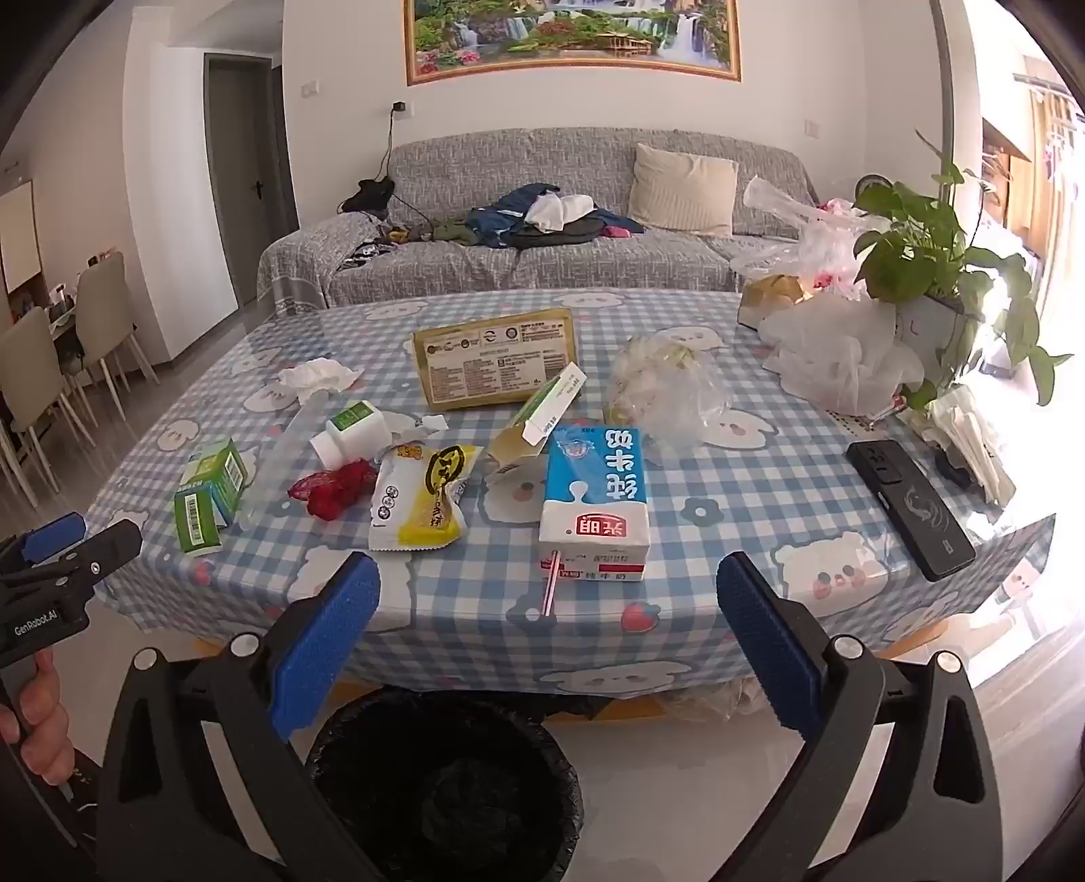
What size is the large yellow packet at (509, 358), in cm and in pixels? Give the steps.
Real size ≈ 15.7 cm
Edges: (418, 374), (576, 348)
Size in the image = √((576 - 418)² + (374 - 348)²) = 160 px
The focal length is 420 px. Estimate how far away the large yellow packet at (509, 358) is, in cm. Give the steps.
Depth = focal length × real size / size in the image = 420 × 15.7 / 160 = 41.2 cm
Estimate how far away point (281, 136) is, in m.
2.277
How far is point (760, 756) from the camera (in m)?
0.471
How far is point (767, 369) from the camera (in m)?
0.467
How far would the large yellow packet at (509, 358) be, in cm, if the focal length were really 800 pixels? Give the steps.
Depth = focal length × real size / size in the image = 800 × 15.7 / 160 = 78.5 cm
